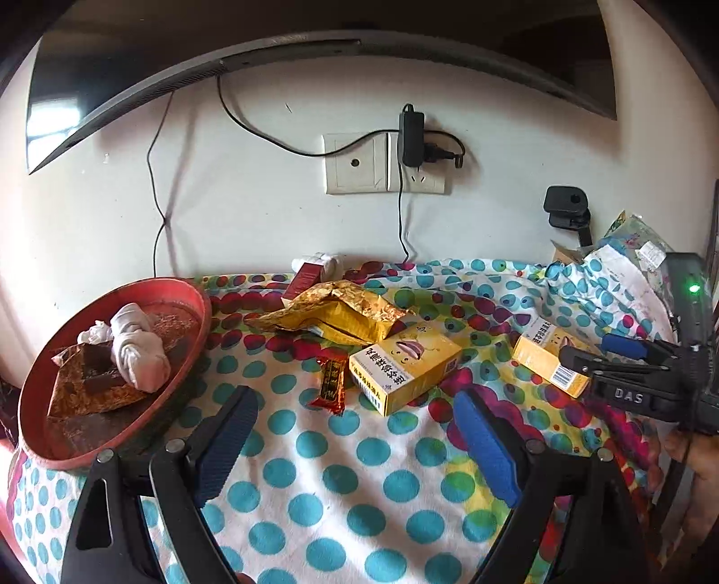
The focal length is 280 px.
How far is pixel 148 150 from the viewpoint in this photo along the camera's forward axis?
0.916 ft

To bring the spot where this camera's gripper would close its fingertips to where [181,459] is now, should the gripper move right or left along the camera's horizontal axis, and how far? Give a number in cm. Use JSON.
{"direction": "left", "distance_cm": 5.0}

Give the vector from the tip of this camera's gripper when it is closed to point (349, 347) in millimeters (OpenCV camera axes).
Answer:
(-5, 3, 147)

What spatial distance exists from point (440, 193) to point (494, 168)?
10.2 centimetres

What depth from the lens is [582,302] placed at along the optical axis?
31.5 centimetres

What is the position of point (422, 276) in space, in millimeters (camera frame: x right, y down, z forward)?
(91, -45, 363)

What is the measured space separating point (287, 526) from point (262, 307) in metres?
0.255

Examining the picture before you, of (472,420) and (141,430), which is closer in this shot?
(472,420)

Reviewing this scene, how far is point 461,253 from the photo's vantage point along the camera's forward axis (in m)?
0.425

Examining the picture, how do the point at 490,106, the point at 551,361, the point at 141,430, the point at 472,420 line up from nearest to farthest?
the point at 472,420
the point at 141,430
the point at 551,361
the point at 490,106

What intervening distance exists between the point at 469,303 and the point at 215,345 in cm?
30.6

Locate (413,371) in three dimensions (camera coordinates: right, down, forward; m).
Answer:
(0.045, 0.048, 0.208)

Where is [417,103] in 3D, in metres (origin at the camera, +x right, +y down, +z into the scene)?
(0.085, -0.279, 0.292)

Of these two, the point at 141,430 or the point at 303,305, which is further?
the point at 303,305

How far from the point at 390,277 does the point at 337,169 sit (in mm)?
163

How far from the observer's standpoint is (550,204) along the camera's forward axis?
343 mm

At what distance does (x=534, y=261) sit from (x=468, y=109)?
30.1 centimetres

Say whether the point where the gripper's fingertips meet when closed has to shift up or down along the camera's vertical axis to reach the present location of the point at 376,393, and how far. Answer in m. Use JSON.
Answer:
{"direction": "down", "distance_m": 0.029}

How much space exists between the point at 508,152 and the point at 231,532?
0.544 meters

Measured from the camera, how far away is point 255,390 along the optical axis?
230 millimetres

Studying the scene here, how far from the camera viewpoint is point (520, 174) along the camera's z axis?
35.0 centimetres

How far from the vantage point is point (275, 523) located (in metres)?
0.135

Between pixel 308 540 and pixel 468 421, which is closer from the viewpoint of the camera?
pixel 468 421

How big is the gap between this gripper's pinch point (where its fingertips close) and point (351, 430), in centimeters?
8.9

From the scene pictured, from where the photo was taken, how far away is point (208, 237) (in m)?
0.376

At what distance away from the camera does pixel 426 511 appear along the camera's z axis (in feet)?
0.462

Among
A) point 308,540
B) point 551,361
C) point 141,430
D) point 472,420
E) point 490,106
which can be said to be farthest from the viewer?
point 490,106
